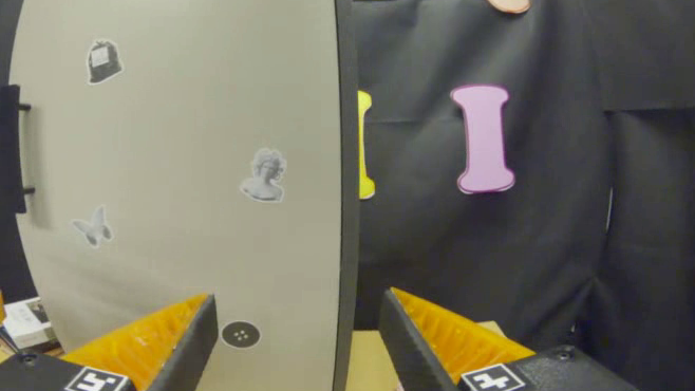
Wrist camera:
Q: Estimate the distance from the camera to the surface at x=518, y=146. Roughly is fine.
A: The surface at x=518, y=146 sits about 77 centimetres away.
Q: What's the distance from my viewpoint to the surface at x=71, y=66? Roughly is fine.
A: That's 19 centimetres.
Q: depth from camera for the surface at x=95, y=21
Roughly is fine.
A: About 18 centimetres.
Q: How far away from the viewer does the surface at x=511, y=88 sit? Roughly is fine.
A: It's about 75 centimetres away.
Q: distance from camera to the surface at x=507, y=261? Roughly is fine.
A: It's 80 centimetres away.
Q: Along the viewing direction, how far away is the surface at x=384, y=92? Roughly is fine.
A: I'd say 78 centimetres.
